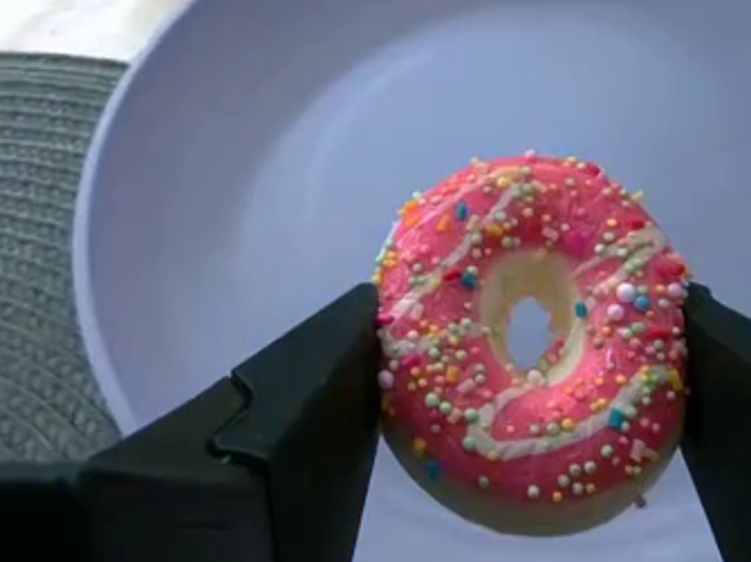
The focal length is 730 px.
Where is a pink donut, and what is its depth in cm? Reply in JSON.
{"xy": [536, 446], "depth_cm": 8.7}
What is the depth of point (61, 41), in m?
0.216
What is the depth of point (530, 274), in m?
0.103
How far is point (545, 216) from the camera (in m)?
0.103
